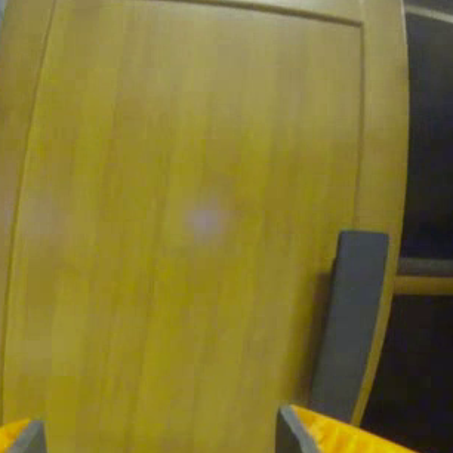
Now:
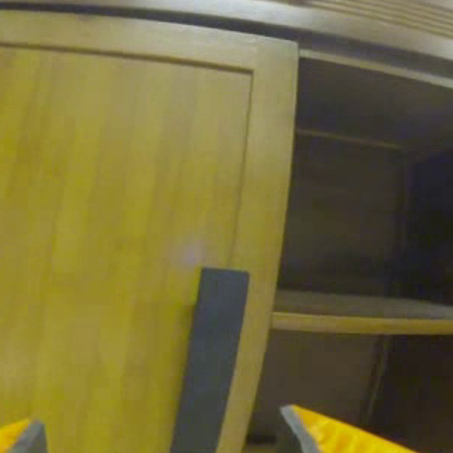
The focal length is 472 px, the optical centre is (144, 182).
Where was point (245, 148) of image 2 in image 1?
[362, 103]
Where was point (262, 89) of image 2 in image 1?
[373, 42]
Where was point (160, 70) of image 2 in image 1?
[268, 19]
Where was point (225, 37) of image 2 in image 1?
out of view
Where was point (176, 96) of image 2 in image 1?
[288, 48]
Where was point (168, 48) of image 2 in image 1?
out of view
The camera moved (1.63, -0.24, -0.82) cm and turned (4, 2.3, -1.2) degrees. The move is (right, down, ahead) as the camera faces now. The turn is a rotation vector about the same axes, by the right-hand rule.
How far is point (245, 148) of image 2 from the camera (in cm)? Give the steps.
In image 1: (362, 103)
Lens distortion: too large to triangulate
Depth by eye ≈ 8.6 cm
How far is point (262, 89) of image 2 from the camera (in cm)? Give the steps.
In image 1: (373, 42)
Lens distortion: too large to triangulate
Depth by eye ≈ 8.7 cm
